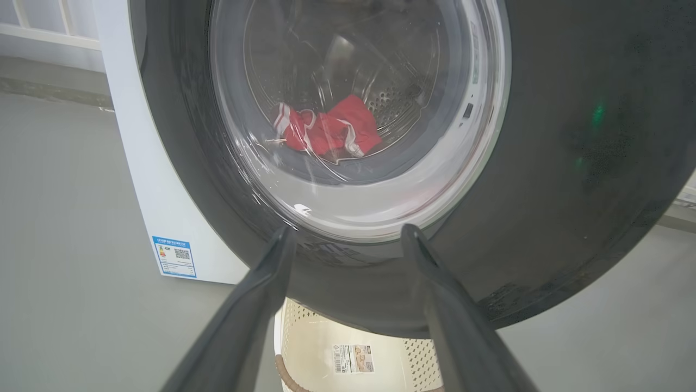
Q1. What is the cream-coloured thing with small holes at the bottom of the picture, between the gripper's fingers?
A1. A basket

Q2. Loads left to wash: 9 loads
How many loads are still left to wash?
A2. There are 9 loads left to wash.

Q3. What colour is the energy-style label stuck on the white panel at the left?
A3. The label is mostly blue and white.

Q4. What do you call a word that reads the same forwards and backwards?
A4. A palindrome

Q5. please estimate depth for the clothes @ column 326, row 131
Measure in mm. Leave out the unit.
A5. 456

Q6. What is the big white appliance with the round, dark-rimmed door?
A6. A washing machine

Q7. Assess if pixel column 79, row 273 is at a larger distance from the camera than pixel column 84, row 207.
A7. Nope.

